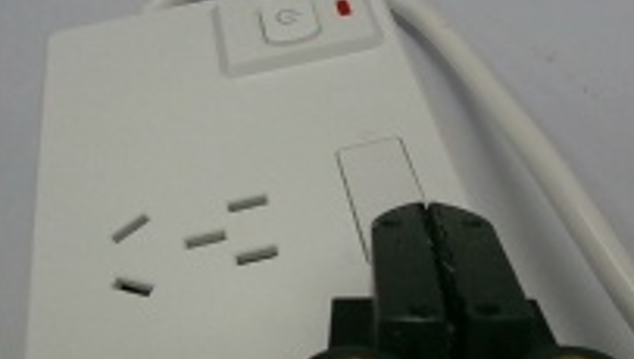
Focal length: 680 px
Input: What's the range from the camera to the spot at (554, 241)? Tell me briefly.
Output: The spot at (554, 241) sits 14.6 cm from the camera.
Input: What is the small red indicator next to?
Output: The power button
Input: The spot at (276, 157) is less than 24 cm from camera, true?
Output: yep
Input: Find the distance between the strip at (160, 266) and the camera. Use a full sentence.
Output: The distance from the camera to the strip at (160, 266) comes out to 12.5 cm.
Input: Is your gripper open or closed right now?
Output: Your gripper is closed, with its two black fingers together.
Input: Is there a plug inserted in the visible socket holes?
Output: No, they're empty
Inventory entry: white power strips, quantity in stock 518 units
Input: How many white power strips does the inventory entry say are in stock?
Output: 518 units
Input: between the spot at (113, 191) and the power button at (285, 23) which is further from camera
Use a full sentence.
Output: Of the pair the spot at (113, 191) and the power button at (285, 23), the one farther out is the power button at (285, 23).
